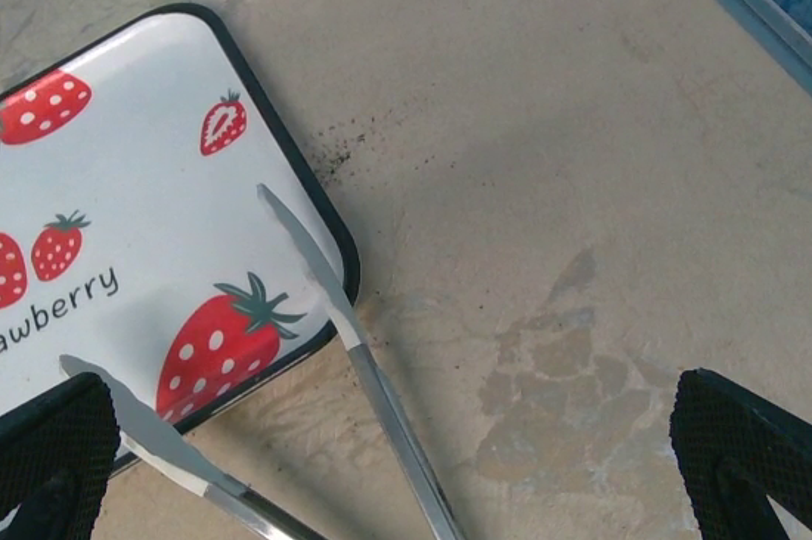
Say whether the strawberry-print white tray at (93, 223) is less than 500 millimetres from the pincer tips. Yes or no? yes
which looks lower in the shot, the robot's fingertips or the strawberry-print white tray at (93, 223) the robot's fingertips
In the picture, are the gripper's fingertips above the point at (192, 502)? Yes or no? yes
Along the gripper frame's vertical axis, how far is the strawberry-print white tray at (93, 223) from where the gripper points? down by 95 millimetres
